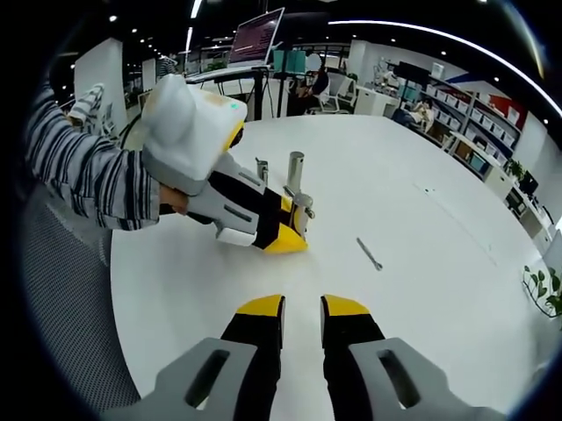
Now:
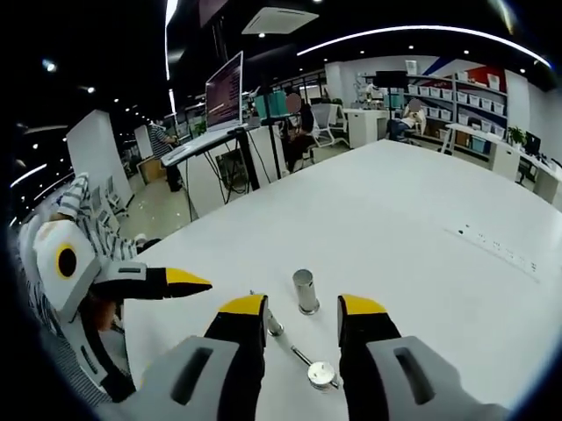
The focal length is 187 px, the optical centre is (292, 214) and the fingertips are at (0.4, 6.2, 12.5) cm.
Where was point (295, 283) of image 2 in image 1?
[291, 157]
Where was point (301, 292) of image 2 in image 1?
[293, 168]
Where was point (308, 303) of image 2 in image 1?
[293, 188]
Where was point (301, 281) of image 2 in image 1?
[296, 156]
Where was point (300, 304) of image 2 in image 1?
[286, 186]
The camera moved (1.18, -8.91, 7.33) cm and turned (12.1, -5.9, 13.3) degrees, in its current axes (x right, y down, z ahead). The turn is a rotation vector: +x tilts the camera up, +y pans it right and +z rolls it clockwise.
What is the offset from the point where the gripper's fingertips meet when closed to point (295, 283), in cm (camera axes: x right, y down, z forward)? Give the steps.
Same point in image 1: (291, 157)
Lens distortion: too large to triangulate
Depth by eye: about 16.8 cm
Right of the camera: about 0.3 cm
Down from the camera: about 6.5 cm
Offset = (right, down, depth) - fingertips = (0.3, 6.5, 16.8) - (0.4, 6.2, 12.5) = (-0.1, 0.3, 4.3) cm
Would the fingertips close on that exact spot? no
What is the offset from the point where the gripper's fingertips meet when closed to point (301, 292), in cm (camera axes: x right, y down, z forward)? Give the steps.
Same point in image 1: (293, 168)
Lens distortion: too large to triangulate
Depth by eye: about 17.2 cm
Right of the camera: about 0.9 cm
Down from the camera: about 7.7 cm
Offset = (right, down, depth) - fingertips = (0.9, 7.7, 17.2) - (0.4, 6.2, 12.5) = (0.5, 1.5, 4.7) cm
Would the fingertips close on that exact spot? no
